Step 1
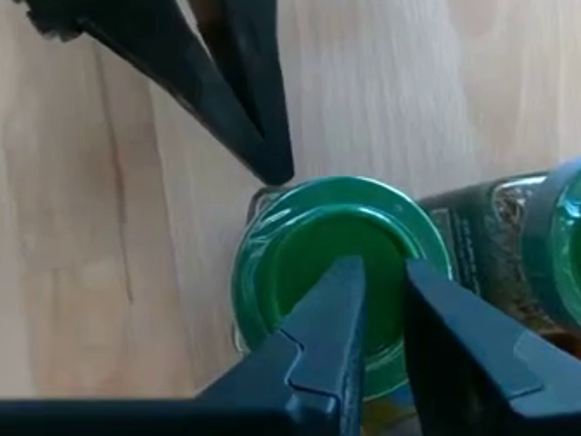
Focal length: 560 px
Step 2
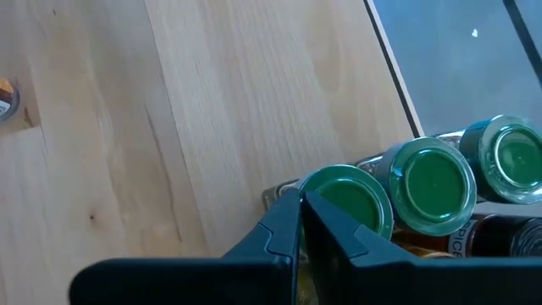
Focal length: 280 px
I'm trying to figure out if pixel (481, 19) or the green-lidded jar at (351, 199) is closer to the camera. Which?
the green-lidded jar at (351, 199)
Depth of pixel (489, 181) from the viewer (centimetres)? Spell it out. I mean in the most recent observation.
thirteen centimetres
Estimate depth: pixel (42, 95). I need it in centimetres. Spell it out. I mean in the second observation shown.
twenty-four centimetres
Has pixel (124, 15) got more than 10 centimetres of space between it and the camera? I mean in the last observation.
yes
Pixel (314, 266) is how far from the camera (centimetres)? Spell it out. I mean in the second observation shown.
nine centimetres
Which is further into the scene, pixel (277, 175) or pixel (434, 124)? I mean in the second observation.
pixel (434, 124)
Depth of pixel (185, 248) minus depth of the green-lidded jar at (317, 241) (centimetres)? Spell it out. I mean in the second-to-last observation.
ten centimetres
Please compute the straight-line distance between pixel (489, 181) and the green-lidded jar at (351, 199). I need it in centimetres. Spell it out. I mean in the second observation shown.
seven centimetres
